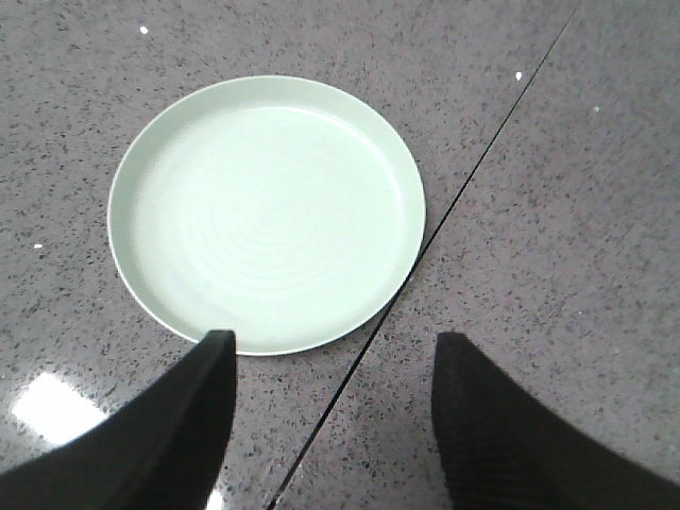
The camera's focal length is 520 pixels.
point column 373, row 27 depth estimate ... 0.411 meters
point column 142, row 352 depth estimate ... 0.293 meters
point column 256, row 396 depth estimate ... 0.288 meters
